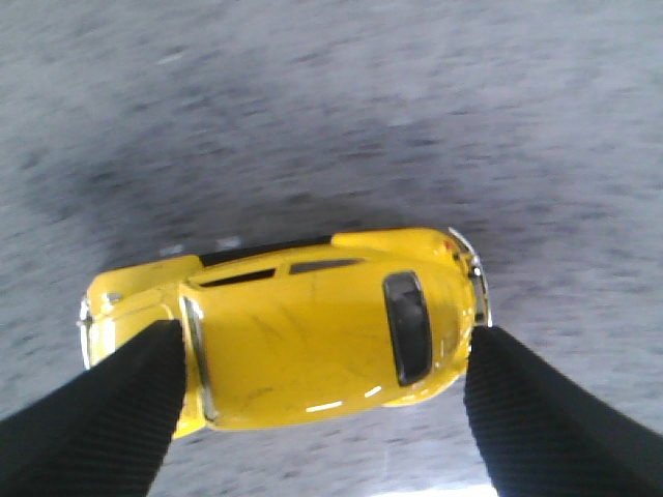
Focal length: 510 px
camera to point (509, 187) distance pls
(in mm) Number only. Answer: 146
When you look at this picture and think about how far things are from the camera, which would you say is nearer, point (141, 366) or point (57, 303)? Answer: point (141, 366)
What is the depth value of point (608, 385), in mm? Number only. Answer: 147
How much distance lies between point (608, 385) and point (509, 187), point to point, in mm? Number only. Answer: 63
depth from camera for point (22, 54)
(in mm) Number only. Answer: 152
For this image, determine the depth of point (526, 296). (in mm) Number only. Answer: 147
Give me the direct distance from point (526, 296) to point (508, 204). (in mm) Number only. Answer: 27
